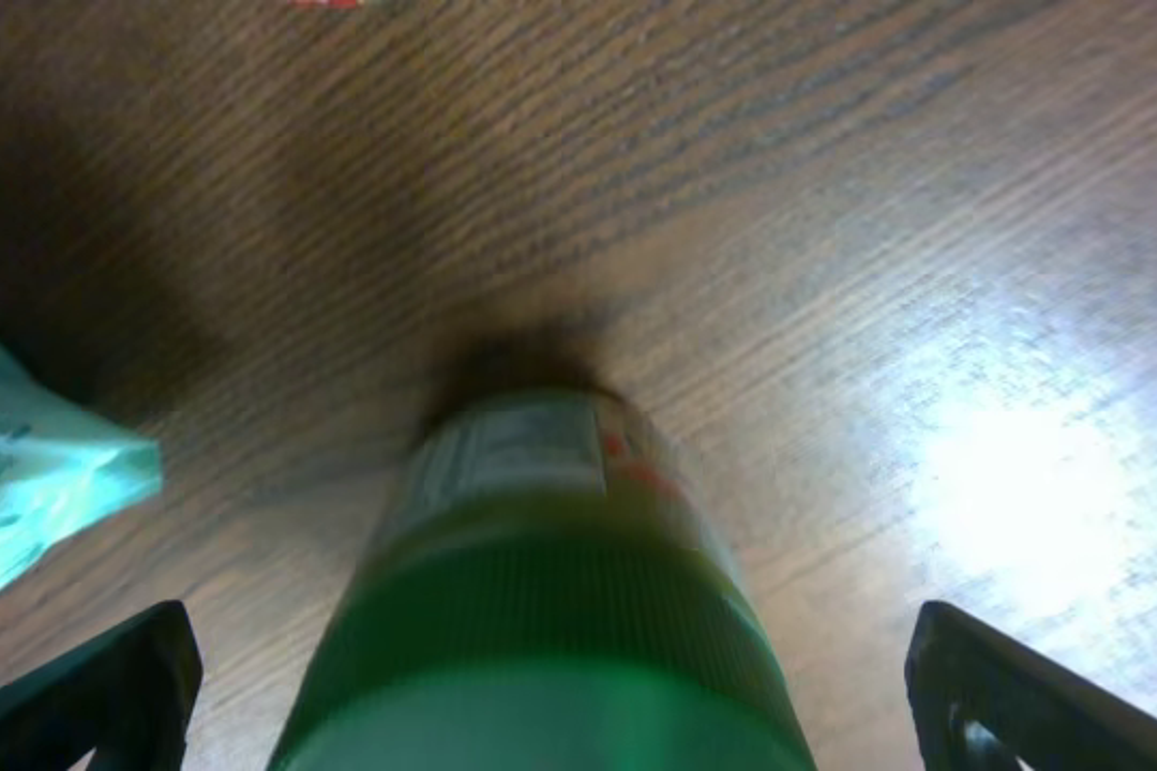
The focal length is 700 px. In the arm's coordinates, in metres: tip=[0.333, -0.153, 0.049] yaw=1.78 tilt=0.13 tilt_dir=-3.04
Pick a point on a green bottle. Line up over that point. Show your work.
Green bottle: pixel (545, 643)
Where the gripper would land: (552, 466)
Offset right in the image ≈ 0.000 m
Offset up in the image ≈ 0.017 m (measured parallel to the ground, though from here the point appears below the landing spot)
Image right, in the arm's axes = (cos(yaw), sin(yaw)) = (cos(1.78), sin(1.78)) = (-0.208, 0.978)
Image up, in the arm's axes = (-sin(yaw), cos(yaw)) = (-0.978, -0.208)
Move = offset right × image right + offset up × image up = 0.000 × (-0.208, 0.978) + 0.017 × (-0.978, -0.208) = (-0.017, -0.004) m
Goal = tip + move = (0.333, -0.153) + (-0.017, -0.004) = (0.316, -0.157) m
Length of the move = √((-0.017)² + (-0.004)²) = 0.017 m
Lined up before the move (within 0.02 m)? 0.017 < 0.02, so yes
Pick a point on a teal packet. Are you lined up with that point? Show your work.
Teal packet: pixel (7, 470)
Where the gripper would land: (552, 466)
Offset right in the image ≈ -0.095 m
Offset up in the image ≈ 0.011 m
Image right, in the arm's axes = (cos(yaw), sin(yaw)) = (cos(1.78), sin(1.78)) = (-0.208, 0.978)
Image up, in the arm's axes = (-sin(yaw), cos(yaw)) = (-0.978, -0.208)
Move = offset right × image right + offset up × image up = -0.095 × (-0.208, 0.978) + 0.011 × (-0.978, -0.208) = (0.009, -0.095) m
Goal = tip + move = (0.333, -0.153) + (0.009, -0.095) = (0.342, -0.248) m
Length of the move = √(0.009² + (-0.095)²) = 0.095 m
Lined up (within 0.02 m)? 0.095 ≥ 0.02, so no
